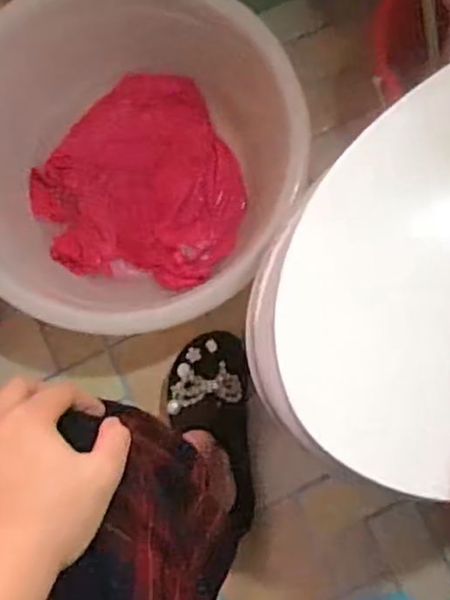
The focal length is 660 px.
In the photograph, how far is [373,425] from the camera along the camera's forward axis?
54.4cm

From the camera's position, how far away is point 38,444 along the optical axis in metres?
0.382

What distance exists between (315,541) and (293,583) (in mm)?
63

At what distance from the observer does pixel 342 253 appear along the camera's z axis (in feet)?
1.839

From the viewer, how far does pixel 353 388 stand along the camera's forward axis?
553 millimetres

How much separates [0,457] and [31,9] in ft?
2.363

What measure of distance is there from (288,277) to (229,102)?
0.490m

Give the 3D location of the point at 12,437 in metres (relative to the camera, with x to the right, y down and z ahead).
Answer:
(-0.119, 0.077, 0.384)

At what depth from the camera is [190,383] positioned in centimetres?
89.5

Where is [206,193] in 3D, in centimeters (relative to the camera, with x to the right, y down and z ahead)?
(-2.7, -15.4, 95.1)

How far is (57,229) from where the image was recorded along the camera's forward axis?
972 millimetres

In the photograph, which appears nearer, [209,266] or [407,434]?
[407,434]

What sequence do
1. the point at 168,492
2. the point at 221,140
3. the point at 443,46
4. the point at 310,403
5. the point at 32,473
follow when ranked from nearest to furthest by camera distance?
1. the point at 32,473
2. the point at 168,492
3. the point at 310,403
4. the point at 443,46
5. the point at 221,140

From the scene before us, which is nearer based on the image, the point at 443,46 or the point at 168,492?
the point at 168,492

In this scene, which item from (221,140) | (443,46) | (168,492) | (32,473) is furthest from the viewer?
(221,140)

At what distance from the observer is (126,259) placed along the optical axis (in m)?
0.976

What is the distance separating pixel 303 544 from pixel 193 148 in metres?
0.590

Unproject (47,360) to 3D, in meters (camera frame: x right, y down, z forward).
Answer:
(-0.272, 0.092, 1.041)

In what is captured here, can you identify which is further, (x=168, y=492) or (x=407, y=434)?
(x=407, y=434)

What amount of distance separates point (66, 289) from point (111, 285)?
7.4cm

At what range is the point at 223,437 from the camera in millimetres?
887

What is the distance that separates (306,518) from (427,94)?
2.075ft

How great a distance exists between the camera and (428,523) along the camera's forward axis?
928 millimetres
